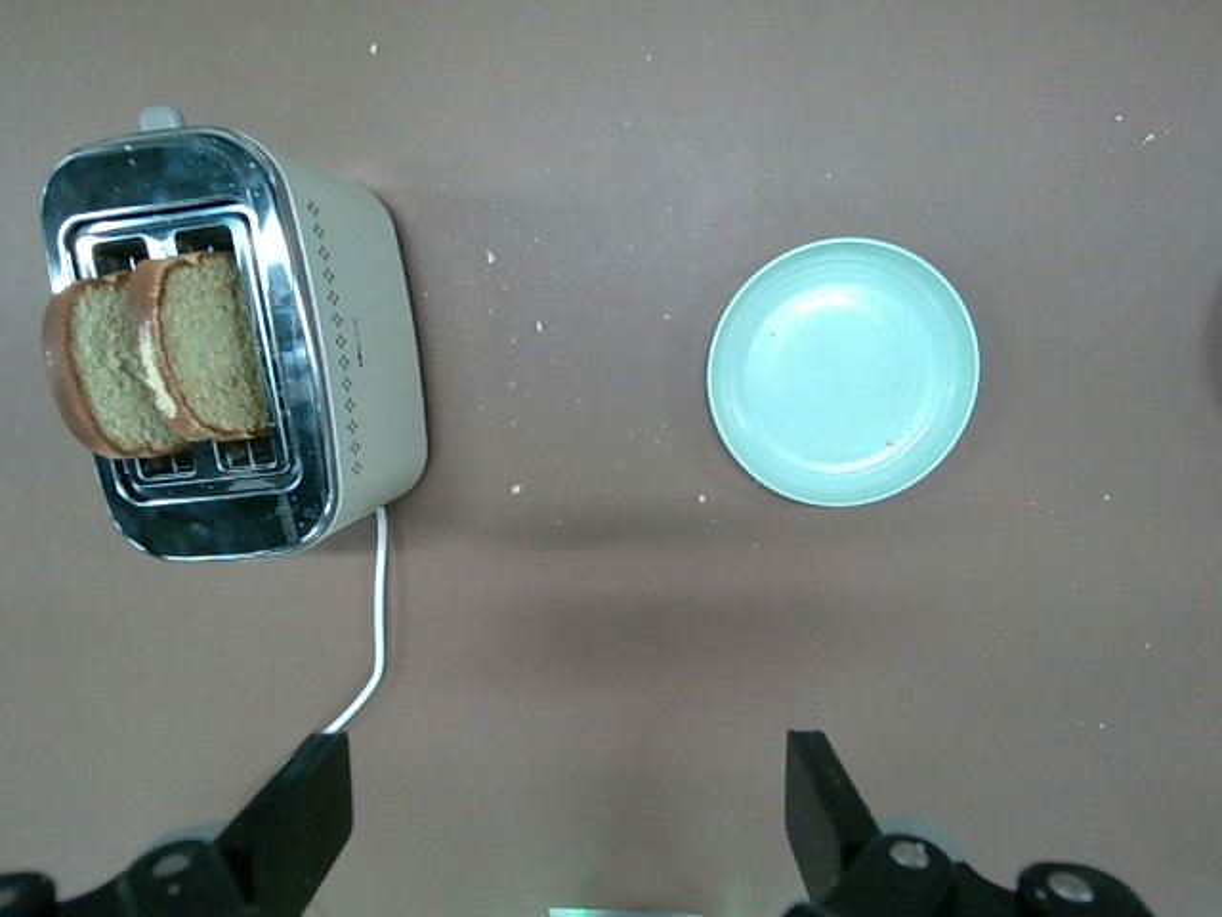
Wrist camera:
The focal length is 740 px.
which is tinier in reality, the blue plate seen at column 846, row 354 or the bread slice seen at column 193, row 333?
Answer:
the bread slice
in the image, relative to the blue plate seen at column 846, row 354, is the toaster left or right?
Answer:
left
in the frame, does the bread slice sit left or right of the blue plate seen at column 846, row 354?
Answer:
left
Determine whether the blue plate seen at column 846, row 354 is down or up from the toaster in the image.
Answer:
down
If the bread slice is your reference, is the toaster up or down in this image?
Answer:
up
